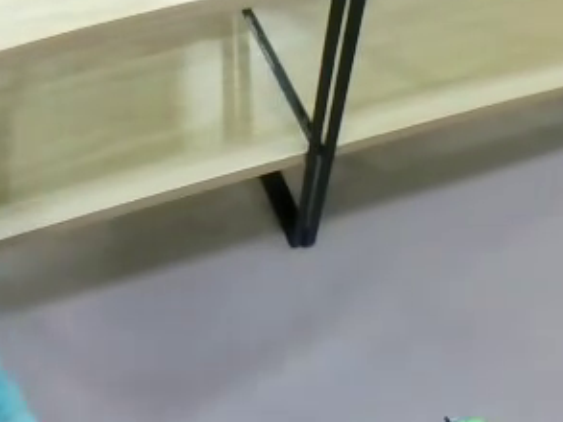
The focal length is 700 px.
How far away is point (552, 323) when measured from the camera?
2.182 ft

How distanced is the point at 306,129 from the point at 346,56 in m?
0.115

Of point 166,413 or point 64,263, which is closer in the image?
point 166,413

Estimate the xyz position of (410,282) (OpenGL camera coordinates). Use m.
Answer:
(0.127, -0.070, -0.676)

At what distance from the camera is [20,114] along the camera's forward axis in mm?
552

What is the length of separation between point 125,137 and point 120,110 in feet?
0.092

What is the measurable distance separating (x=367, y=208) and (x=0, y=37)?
0.441 m

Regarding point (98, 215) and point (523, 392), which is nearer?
point (98, 215)

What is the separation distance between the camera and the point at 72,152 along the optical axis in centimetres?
53.6

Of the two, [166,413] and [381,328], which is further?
[381,328]

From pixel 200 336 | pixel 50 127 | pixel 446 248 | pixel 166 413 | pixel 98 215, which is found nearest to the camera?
pixel 98 215

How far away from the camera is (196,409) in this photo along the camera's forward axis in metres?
0.598

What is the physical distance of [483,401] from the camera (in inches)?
24.42

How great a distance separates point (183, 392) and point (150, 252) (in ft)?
0.476

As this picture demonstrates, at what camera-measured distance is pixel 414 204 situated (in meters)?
0.720

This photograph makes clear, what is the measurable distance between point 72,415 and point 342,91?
367 millimetres

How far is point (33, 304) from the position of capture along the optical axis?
635 mm

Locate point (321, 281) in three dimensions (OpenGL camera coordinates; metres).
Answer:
(0.039, -0.067, -0.670)

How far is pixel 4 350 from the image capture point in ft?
2.003

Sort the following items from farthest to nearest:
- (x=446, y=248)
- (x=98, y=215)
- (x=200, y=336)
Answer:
(x=446, y=248)
(x=200, y=336)
(x=98, y=215)

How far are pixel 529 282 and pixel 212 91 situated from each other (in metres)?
0.372

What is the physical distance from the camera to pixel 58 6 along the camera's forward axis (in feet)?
1.216

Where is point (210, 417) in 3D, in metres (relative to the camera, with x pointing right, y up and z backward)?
(-0.062, -0.183, -0.596)
